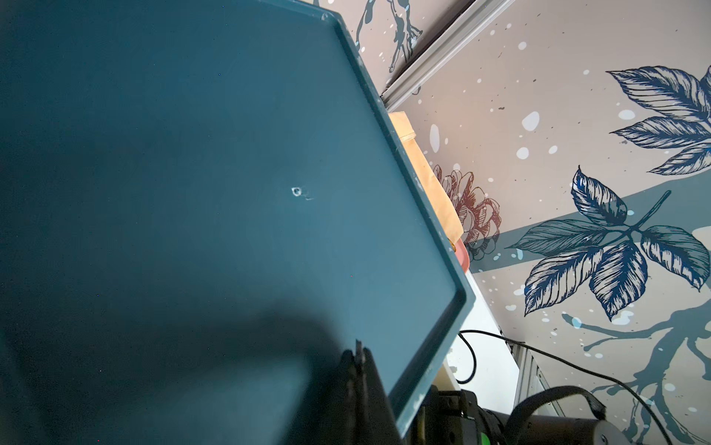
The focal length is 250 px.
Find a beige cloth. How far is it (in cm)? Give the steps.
Position in the image: (445, 212)
Edge pixels: (396, 112), (458, 239)
Size in the image = √((458 − 396)² + (239 − 112)²) = 141 px
Physical size ≈ 31.8 cm
Depth = focal length × physical size ÷ size in the image = 250 × 31.8 ÷ 141 = 56.4 cm
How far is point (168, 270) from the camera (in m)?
0.070
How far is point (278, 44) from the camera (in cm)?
13.1
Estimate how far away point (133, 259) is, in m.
0.066
